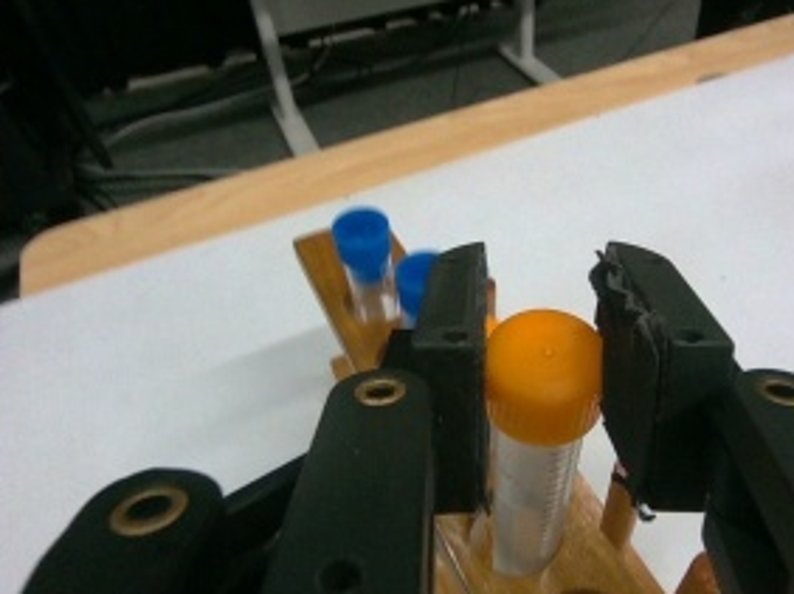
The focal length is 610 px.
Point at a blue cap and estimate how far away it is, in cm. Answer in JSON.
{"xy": [361, 226], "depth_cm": 18.0}
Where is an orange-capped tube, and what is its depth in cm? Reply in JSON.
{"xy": [542, 344], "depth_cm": 9.0}
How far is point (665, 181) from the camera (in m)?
0.399
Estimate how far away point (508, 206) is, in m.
0.385
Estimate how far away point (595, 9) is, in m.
2.285
